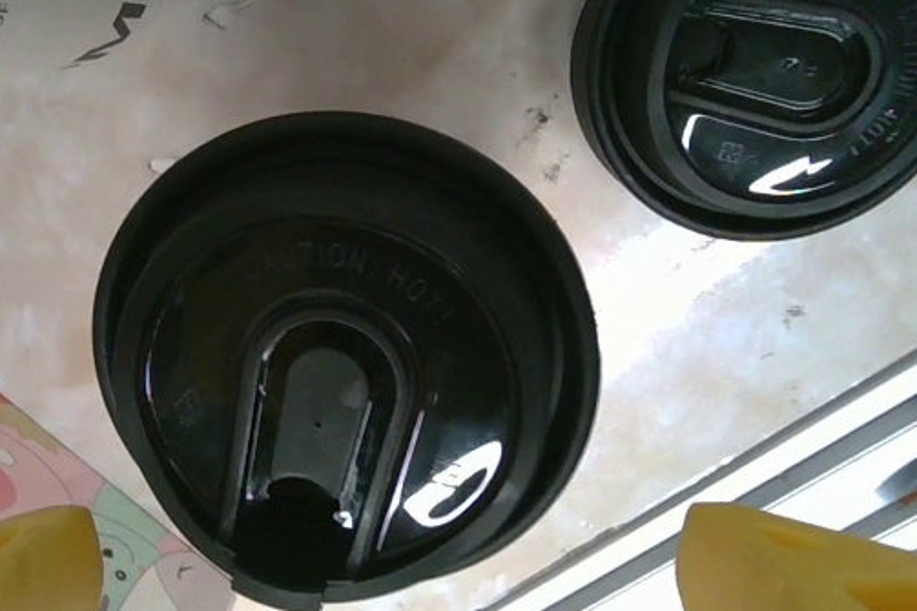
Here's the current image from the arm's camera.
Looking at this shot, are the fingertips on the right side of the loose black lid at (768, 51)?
no

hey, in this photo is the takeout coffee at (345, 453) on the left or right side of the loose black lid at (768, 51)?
left

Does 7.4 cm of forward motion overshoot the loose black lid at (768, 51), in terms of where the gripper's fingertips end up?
no

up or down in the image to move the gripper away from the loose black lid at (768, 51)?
down

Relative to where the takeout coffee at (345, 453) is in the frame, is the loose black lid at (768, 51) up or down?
up

